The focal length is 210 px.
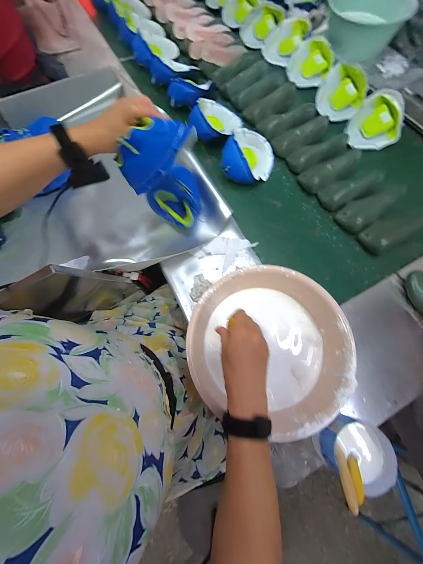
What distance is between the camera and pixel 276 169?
74.5 centimetres

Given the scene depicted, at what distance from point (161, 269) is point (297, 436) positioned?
1.540 feet

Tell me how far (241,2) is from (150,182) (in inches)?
52.29

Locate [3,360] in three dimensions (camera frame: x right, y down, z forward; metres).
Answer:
(-0.193, 0.072, 0.198)

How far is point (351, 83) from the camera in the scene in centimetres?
79.2

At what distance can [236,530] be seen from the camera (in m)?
0.234

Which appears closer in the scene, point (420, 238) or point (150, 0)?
point (420, 238)

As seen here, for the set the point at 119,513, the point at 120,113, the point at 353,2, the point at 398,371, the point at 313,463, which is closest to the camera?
the point at 119,513

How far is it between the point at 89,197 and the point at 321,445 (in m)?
0.843

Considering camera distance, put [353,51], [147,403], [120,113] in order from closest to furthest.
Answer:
[147,403]
[120,113]
[353,51]

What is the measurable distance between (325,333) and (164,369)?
34.7 cm

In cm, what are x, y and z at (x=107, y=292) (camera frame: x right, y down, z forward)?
(-27.4, 2.7, 56.2)

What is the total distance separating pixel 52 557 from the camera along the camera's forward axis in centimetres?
14.2

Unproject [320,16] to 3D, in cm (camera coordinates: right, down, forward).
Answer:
(51.3, -125.4, 100.7)

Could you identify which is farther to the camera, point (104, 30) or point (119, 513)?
point (104, 30)

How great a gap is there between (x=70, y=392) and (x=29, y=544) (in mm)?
101

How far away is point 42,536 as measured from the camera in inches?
5.53

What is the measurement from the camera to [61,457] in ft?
0.549

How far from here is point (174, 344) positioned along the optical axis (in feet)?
1.660

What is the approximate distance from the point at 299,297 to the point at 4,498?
1.609ft

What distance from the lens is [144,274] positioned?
1.977ft

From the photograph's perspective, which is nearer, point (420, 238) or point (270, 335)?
point (270, 335)

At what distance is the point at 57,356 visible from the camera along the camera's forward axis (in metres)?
0.234
